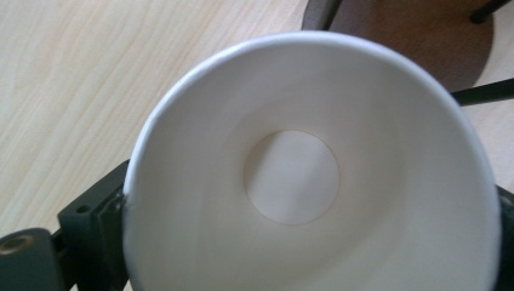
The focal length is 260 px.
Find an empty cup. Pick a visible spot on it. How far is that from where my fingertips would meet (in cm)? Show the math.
Where the fingertips would meet: pixel (279, 163), depth ≈ 11.4 cm
Empty cup: pixel (291, 176), depth ≈ 16.4 cm
Forward = object depth - fingertip depth = 16.4 - 11.4 = 5.0 cm
Right of the fingertips ≈ 1.2 cm
Down from the fingertips ≈ 1.2 cm
Distance = √(forward² + right² + down²) = √(5.0² + 1.2² + 1.2²) = 5.3 cm
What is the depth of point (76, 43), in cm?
18.5
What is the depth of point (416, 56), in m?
0.151
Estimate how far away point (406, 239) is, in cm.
8.0
